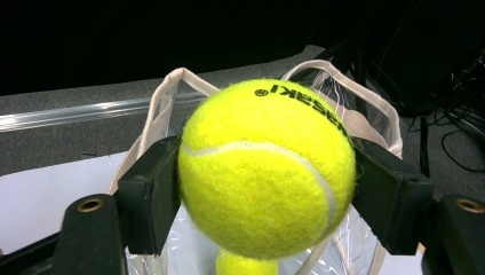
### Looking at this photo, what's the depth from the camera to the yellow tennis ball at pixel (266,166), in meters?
It's 0.070 m away.

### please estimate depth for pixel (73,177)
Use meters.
Roughly 0.328 m.

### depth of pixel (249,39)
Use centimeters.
Looks like 122.4 cm.

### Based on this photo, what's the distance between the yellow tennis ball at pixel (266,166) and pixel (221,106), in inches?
My estimate is 1.0 in.

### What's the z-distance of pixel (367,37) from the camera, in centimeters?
That's 128.3 cm.

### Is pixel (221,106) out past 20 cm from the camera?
no

